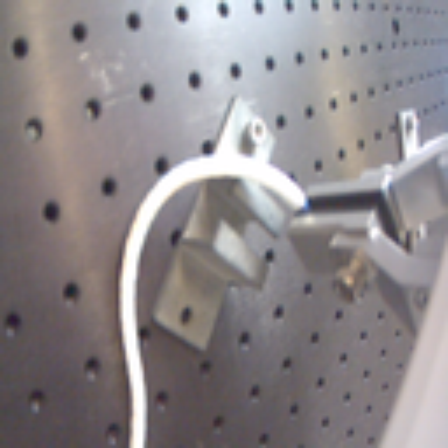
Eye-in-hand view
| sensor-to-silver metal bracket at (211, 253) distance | 5.7 in |
